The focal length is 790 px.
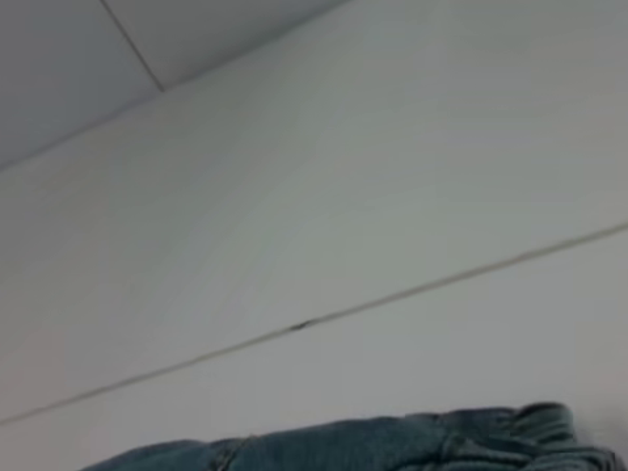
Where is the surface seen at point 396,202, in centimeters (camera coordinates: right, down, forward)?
(4.7, -1.9, 45.7)

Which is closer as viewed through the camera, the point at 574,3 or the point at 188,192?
the point at 574,3

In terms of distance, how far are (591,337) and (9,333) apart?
1.502 feet

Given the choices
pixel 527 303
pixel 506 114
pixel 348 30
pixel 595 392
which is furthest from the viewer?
pixel 348 30

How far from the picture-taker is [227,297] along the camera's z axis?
471 mm

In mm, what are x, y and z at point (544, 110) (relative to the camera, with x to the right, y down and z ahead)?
(131, -71, 456)

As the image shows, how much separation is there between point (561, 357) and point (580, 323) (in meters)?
0.018

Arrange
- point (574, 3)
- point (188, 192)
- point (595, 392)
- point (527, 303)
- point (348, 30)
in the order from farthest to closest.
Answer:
1. point (348, 30)
2. point (188, 192)
3. point (574, 3)
4. point (527, 303)
5. point (595, 392)

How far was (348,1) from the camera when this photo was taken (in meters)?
0.844

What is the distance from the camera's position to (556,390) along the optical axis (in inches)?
11.11

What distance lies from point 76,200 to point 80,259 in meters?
0.160

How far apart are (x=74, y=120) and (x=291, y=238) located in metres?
0.574

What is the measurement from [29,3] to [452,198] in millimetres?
647

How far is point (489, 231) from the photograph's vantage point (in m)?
0.385

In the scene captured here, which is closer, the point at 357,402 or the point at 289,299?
the point at 357,402

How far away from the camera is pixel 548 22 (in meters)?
0.555

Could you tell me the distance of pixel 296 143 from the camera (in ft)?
2.028

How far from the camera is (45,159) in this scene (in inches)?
39.60

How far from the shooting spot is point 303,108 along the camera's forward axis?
0.676m

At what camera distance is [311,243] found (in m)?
0.470

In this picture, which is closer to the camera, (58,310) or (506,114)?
(506,114)

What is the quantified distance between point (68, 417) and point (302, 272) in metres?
0.156

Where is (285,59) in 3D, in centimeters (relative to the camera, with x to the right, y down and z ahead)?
(-3.0, -18.1, 81.4)
